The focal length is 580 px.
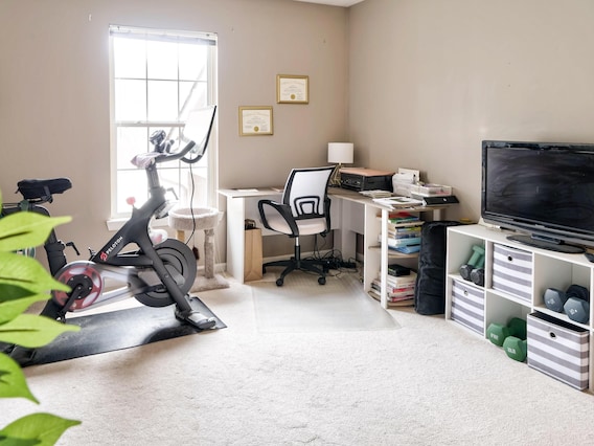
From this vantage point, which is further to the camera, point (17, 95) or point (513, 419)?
point (17, 95)

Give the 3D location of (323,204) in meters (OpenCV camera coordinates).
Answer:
(0.23, -0.16, 4.98)

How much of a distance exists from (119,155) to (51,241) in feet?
4.73

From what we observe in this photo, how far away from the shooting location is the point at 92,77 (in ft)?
15.1

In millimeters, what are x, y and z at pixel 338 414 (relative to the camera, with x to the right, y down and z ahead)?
(198, 914, 2756)

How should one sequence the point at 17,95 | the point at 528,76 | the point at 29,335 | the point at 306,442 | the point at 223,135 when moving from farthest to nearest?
1. the point at 223,135
2. the point at 17,95
3. the point at 528,76
4. the point at 306,442
5. the point at 29,335

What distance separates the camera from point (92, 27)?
4547mm

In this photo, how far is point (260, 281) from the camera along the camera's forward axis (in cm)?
506

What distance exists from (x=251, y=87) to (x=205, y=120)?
139 centimetres

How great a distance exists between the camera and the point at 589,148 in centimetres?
305

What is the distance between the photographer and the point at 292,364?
3.31 metres

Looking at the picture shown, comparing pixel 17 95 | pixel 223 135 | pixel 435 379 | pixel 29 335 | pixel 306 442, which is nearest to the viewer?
pixel 29 335

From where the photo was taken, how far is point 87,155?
4.65 metres

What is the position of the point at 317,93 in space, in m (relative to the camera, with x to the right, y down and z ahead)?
(0.20, -1.25, 5.58)

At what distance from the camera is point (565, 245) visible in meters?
3.32

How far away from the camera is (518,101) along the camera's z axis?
376cm

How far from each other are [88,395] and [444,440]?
178 centimetres

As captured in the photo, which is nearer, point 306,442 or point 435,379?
point 306,442

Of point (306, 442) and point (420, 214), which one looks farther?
point (420, 214)

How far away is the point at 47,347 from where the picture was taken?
139 inches

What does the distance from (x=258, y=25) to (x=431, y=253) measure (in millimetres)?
2651

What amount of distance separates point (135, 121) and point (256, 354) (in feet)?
8.02

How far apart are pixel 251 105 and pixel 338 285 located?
1.82m
